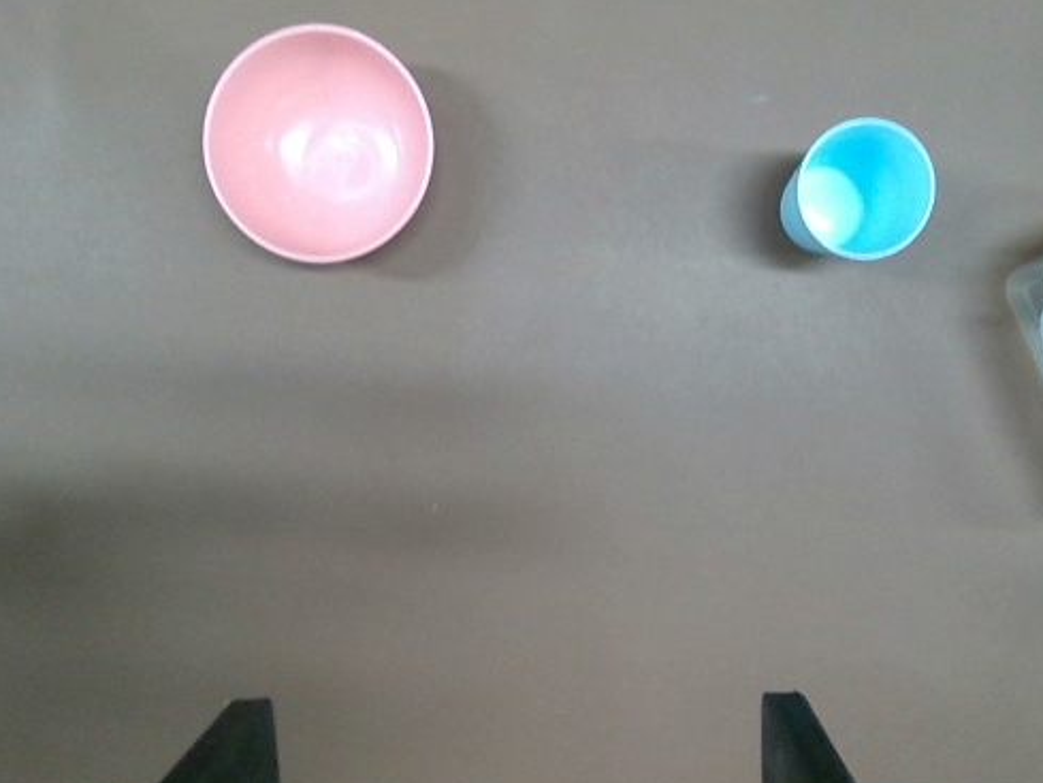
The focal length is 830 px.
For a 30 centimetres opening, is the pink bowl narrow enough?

Yes

